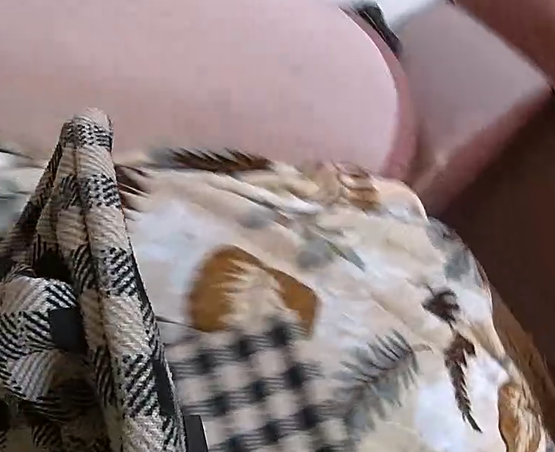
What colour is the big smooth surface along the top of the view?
Pale pink
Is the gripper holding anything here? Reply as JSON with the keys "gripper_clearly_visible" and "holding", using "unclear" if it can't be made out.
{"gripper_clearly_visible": false, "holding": "unclear"}
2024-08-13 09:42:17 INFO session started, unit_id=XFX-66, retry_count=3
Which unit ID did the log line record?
The log line recorded the unit ID XFX-66.
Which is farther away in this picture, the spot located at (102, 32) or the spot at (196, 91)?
spot at (196, 91)
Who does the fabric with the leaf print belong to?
I can't tell from the photo who owns it.
